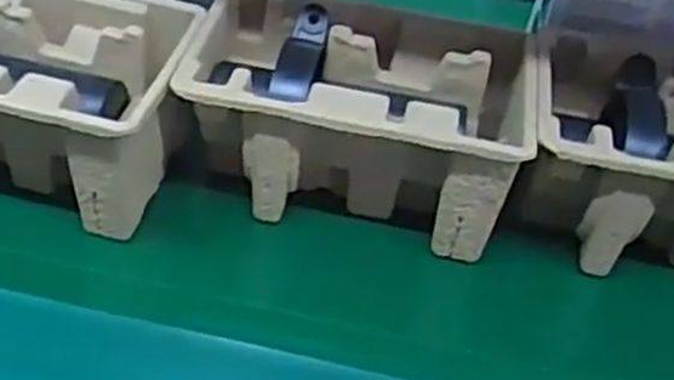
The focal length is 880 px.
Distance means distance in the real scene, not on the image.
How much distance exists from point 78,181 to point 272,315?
0.168 meters

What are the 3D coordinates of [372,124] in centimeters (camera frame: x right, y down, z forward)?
(2.1, -3.9, 52.6)

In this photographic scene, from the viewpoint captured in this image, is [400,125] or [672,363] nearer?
[400,125]

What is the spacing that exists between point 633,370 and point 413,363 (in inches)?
6.09

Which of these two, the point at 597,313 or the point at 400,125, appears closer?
the point at 400,125

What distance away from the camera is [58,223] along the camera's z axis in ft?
1.994

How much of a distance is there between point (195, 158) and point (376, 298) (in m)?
0.172

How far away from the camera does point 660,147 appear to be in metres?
0.558

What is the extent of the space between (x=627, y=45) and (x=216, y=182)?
307 millimetres

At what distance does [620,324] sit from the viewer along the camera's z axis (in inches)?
24.49

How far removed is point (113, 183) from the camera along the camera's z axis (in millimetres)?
545

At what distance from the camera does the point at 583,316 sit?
0.617 metres

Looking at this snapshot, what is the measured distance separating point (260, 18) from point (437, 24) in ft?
0.416

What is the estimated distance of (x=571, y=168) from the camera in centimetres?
54.8

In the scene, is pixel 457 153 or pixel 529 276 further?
pixel 529 276

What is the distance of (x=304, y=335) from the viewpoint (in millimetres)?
625

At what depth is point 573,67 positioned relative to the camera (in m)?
0.631

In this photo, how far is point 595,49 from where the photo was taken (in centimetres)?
62.2

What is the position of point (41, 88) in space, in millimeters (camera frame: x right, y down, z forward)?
(-174, -60, 512)

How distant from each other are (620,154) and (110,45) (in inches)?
12.98

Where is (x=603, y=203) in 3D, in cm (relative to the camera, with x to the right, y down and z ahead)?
(16.7, 0.9, 55.8)
